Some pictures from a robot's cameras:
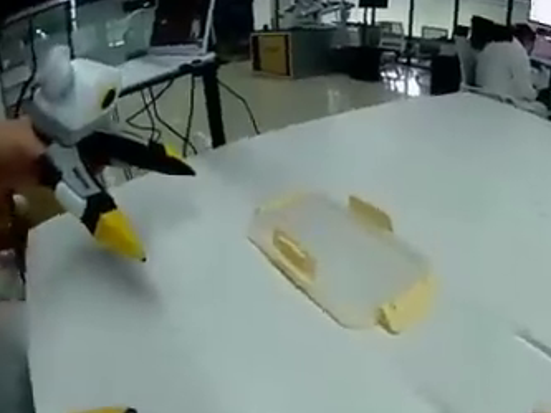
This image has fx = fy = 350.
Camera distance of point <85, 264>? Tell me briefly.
Point <85, 264> has a depth from the camera of 34.8 centimeters.
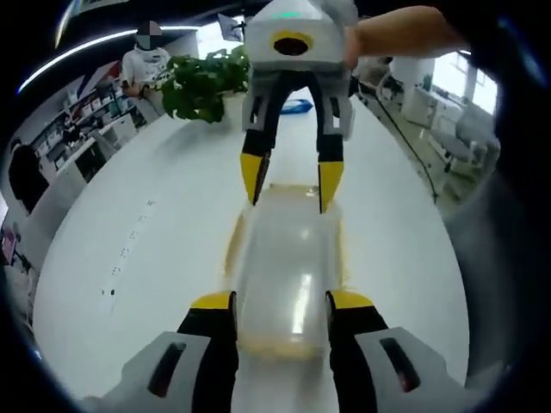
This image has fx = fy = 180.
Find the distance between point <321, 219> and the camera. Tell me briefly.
The scene depth at point <321, 219> is 27.8 centimeters.
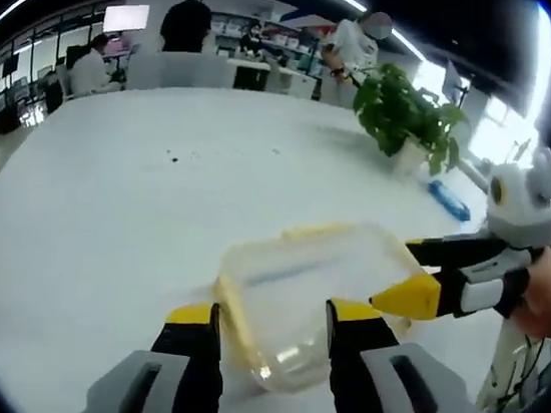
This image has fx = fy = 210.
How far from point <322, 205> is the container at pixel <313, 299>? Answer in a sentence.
The estimated distance from point <322, 205> to the container at pixel <313, 299> is 17.1 centimeters.
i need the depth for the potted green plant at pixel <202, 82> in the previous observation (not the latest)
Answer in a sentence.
Measured from the camera, the potted green plant at pixel <202, 82> in the previous observation (not the latest) is 37.2 centimeters away.
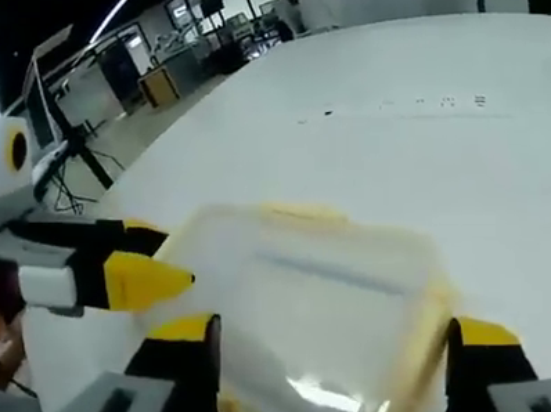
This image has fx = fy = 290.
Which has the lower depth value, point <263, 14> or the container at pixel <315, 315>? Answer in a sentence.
From the camera's viewpoint, the closer of point <263, 14> and the container at pixel <315, 315> is the container at pixel <315, 315>.
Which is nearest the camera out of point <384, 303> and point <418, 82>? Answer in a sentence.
Checking point <384, 303> against point <418, 82>, the one with less depth is point <384, 303>.
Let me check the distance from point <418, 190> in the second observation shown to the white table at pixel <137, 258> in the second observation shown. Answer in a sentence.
Point <418, 190> in the second observation shown and the white table at pixel <137, 258> in the second observation shown are 56.1 centimeters apart.
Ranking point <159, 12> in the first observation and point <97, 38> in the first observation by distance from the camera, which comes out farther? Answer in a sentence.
From the camera's viewpoint, the farther of point <159, 12> in the first observation and point <97, 38> in the first observation is point <97, 38> in the first observation.
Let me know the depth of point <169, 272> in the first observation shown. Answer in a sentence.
The distance from the camera to point <169, 272> in the first observation shown comes out to 32.7 centimeters.
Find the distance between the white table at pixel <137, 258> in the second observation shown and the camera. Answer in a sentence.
Measured from the camera, the white table at pixel <137, 258> in the second observation shown is 23.4 centimeters away.
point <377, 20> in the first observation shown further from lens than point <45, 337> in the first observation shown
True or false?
True
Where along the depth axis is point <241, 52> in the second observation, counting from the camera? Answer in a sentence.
Point <241, 52> in the second observation has a depth from the camera of 40.4 centimeters.
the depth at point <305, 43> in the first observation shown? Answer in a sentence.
The distance from the camera to point <305, 43> in the first observation shown comes out to 457.1 centimeters.
